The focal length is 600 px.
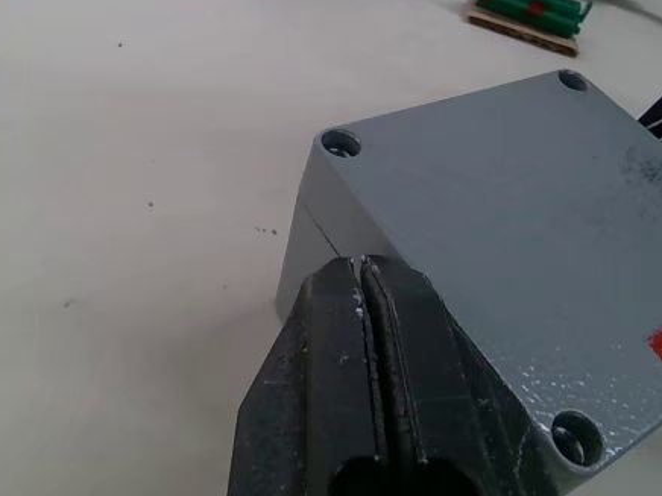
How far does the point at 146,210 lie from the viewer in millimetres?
157

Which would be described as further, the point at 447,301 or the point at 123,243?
the point at 123,243

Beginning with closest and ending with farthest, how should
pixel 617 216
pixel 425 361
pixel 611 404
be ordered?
pixel 425 361
pixel 611 404
pixel 617 216

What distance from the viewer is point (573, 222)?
0.117 metres

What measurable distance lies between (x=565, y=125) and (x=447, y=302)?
0.060 m

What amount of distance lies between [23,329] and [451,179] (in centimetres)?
9.8

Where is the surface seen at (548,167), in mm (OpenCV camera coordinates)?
(45, -17, 124)

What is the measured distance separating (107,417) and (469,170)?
89mm

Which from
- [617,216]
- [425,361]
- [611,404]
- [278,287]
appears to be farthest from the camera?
[278,287]

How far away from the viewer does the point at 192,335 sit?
0.139 meters

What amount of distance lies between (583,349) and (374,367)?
0.151 feet

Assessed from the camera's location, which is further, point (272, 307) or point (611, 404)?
point (272, 307)

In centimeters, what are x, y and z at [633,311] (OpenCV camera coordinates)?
(5.2, 1.1, 10.6)

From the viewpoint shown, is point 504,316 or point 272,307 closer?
point 504,316

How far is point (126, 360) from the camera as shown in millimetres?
132

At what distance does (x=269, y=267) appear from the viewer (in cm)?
15.5

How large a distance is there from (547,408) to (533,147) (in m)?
0.058

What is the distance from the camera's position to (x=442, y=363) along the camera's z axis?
70mm

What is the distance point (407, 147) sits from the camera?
11.8 cm

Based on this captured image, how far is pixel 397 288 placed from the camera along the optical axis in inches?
3.50

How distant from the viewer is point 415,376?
0.067 metres

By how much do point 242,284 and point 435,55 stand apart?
0.436 ft

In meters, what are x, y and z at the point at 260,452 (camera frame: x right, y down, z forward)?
(-0.008, 0.022, 0.065)
